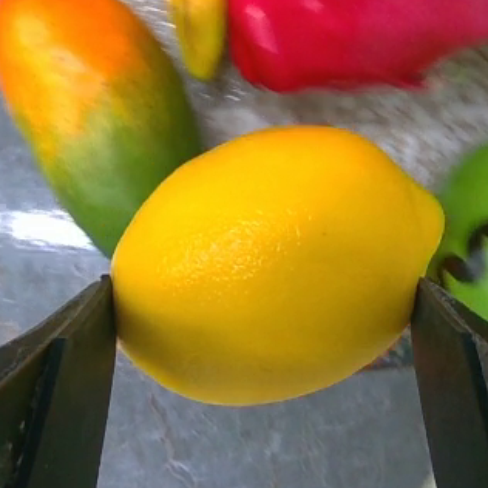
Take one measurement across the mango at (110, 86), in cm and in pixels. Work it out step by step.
Actual size ~ 5.5 cm
Edges: (26, 139), (165, 53)
Apparent size = sqrt((165 - 26)**2 + (139 - 53)**2) = 163 px
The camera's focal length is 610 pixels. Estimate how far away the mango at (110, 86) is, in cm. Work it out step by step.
Depth = focal length * actual size / apparent size = 610 * 5.5 / 163 = 20.6 cm
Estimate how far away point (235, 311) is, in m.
0.128
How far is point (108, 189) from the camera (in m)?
0.197
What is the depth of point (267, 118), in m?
0.254
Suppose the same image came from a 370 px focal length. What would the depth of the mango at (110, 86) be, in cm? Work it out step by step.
Depth = focal length * actual size / apparent size = 370 * 5.5 / 163 = 12.5 cm
